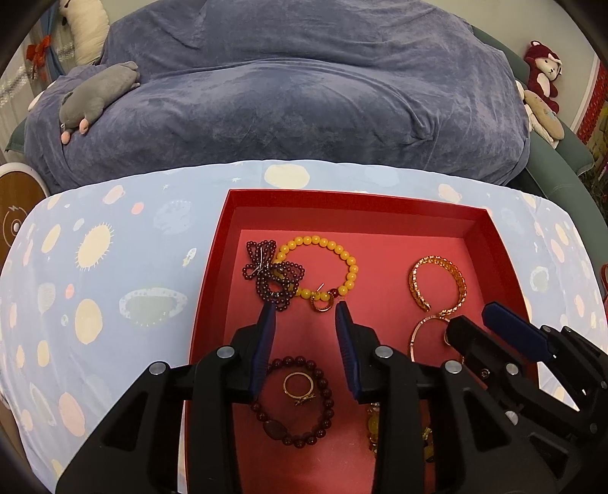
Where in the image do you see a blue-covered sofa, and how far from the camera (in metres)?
(304, 106), 0.557 metres

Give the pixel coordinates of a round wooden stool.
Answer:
(15, 213)

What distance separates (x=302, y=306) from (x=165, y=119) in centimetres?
68.2

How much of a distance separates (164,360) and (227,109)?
61.9cm

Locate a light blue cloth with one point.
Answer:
(95, 266)

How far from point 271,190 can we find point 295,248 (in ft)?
0.178

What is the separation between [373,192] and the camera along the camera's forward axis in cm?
24.7

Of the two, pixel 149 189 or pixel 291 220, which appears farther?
pixel 149 189

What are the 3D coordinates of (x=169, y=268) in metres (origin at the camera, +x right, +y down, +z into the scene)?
(-0.120, 0.019, 0.183)

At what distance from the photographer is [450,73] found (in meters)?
0.656

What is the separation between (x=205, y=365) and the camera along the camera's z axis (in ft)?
0.221

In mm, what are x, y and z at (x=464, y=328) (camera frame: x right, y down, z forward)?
(82, 42, 94)

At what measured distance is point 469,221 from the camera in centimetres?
19.2

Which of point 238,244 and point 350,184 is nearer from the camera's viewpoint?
point 238,244

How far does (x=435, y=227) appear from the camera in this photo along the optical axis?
201 millimetres

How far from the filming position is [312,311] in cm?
17.0

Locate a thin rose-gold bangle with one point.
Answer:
[415, 334]

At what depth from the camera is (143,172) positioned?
61.3 cm

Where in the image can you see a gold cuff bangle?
(460, 281)

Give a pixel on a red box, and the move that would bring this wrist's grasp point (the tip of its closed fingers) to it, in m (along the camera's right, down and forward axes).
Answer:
[353, 201], offset (0.039, -0.070, 0.049)

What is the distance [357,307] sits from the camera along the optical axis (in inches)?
6.77

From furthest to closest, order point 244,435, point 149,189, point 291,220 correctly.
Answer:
point 149,189
point 291,220
point 244,435

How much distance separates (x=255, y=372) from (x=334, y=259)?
0.438 ft
